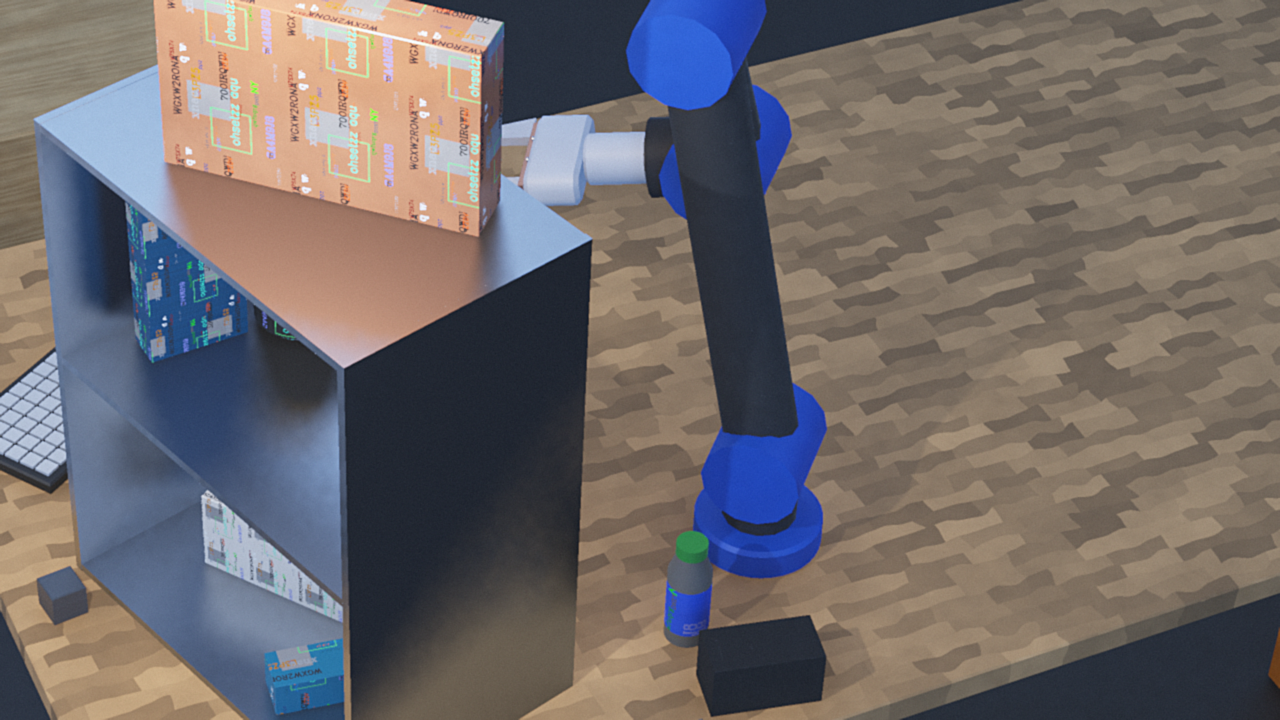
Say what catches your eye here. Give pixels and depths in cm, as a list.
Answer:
- cube (62,595): 296.9 cm
- bottle (688,590): 295.3 cm

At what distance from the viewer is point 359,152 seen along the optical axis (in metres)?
2.599

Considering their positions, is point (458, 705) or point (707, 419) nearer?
point (458, 705)

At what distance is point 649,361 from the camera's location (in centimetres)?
331.9

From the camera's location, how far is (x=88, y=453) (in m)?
2.965

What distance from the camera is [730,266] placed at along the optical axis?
2878 mm

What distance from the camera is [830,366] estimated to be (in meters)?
3.326

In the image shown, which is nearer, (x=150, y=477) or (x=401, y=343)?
(x=401, y=343)

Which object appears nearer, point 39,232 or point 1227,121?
point 1227,121

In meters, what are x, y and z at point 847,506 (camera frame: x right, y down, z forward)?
(0.206, 0.145, 3.162)

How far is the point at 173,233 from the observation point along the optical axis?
260.4cm

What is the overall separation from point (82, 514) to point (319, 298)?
56.6 cm

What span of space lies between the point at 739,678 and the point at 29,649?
66.0cm

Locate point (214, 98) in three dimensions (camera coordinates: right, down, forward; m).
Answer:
(-0.349, -0.214, 2.613)

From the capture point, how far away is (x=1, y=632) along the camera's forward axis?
13.413ft

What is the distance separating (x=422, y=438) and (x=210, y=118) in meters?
0.318

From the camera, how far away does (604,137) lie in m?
2.921

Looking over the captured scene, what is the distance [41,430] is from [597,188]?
71.2 cm
